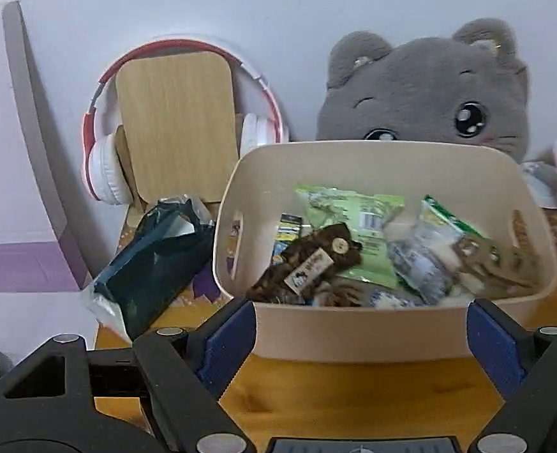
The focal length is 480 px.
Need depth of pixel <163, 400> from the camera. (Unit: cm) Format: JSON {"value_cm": 7.6}
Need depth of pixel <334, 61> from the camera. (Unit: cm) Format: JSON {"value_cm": 51.0}
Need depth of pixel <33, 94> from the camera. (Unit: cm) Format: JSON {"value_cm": 54.1}
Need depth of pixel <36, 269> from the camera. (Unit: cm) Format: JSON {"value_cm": 66.6}
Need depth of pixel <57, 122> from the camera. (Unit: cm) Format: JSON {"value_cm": 57.6}
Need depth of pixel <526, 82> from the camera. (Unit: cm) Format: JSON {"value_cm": 49.2}
